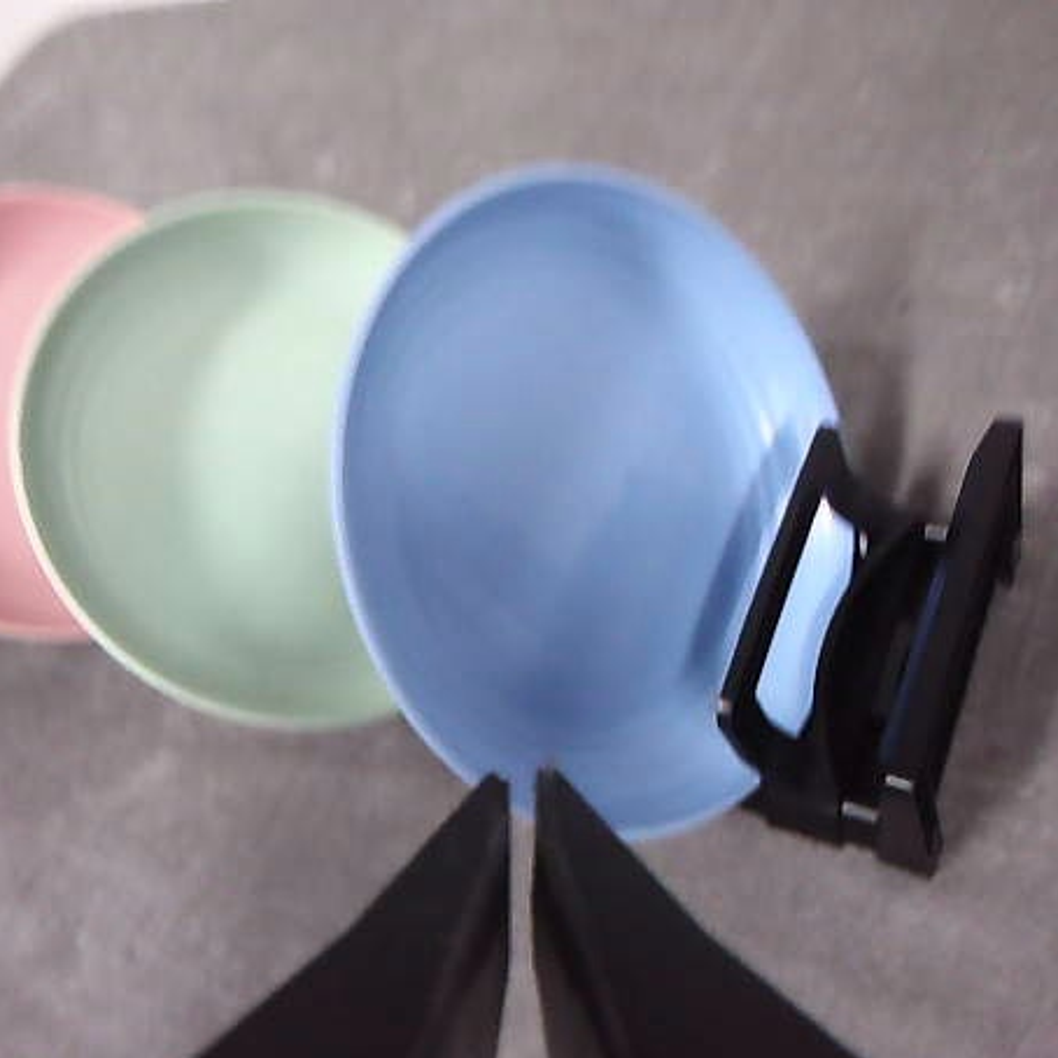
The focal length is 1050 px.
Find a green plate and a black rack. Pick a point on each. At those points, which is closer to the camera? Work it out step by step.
Green plate: at (185, 371), depth ≈ 38.7 cm
Black rack: at (858, 774), depth ≈ 32.9 cm
Comparison: 32.9 < 38.7
Closer to the camera: black rack
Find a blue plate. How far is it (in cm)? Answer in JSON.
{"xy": [588, 397], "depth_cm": 33.9}
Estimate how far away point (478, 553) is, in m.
0.314
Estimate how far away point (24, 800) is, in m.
0.466
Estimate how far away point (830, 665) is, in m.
0.336
